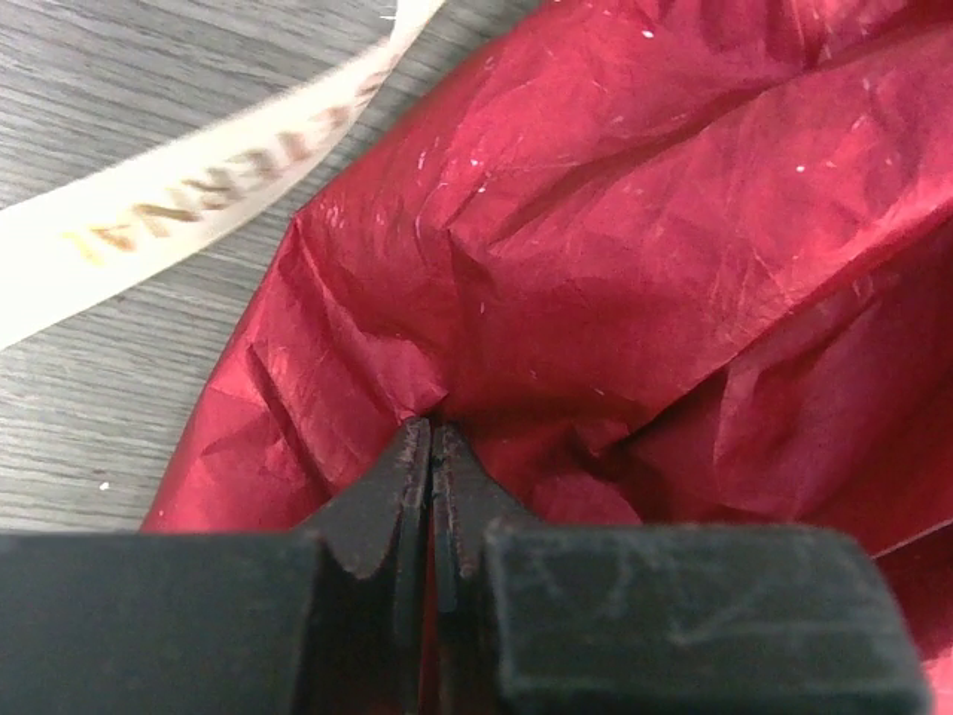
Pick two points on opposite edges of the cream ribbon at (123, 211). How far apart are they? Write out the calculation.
Actual size: about 2.2 cm
Edges: (103, 170), (154, 274)
Apparent size = sqrt((154 - 103)^2 + (274 - 170)^2) = 116 px
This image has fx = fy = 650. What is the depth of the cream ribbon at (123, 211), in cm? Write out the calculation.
Distance = focal length * actual size / apparent size = 650 * 2.2 / 116 = 12.3 cm
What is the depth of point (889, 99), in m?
0.09
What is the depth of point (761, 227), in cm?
9.6
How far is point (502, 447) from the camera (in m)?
0.13
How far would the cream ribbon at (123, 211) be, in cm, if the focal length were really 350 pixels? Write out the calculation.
Distance = focal length * actual size / apparent size = 350 * 2.2 / 116 = 6.6 cm
